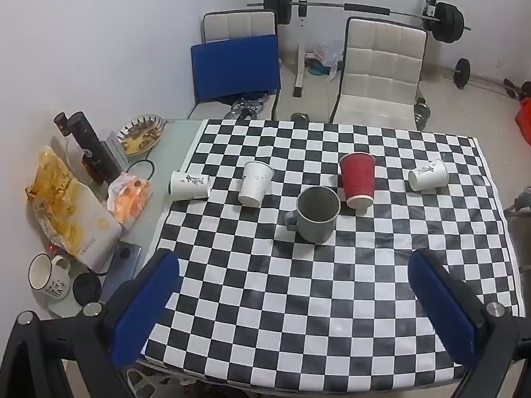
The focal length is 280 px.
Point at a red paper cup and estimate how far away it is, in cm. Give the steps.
Pixel: (358, 181)
Edge pixels: (357, 152), (357, 210)
Size in the image = 210 − 152 = 58 px
Actual size ≈ 12.5 cm
Distance = focal length × actual size ÷ size in the image = 280 × 12.5 ÷ 58 = 60.3 cm
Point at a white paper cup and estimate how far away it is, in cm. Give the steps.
Pixel: (256, 183)
Edge pixels: (251, 207), (260, 162)
Size in the image = √((260 − 251)² + (207 − 162)²) = 46 px
Actual size ≈ 9.9 cm
Distance = focal length × actual size ÷ size in the image = 280 × 9.9 ÷ 46 = 60.3 cm
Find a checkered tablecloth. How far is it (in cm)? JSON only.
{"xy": [313, 292], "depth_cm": 48.0}
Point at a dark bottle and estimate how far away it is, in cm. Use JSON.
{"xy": [92, 151], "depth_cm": 51.6}
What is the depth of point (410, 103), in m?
1.26
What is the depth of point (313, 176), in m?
0.65
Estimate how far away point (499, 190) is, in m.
1.41
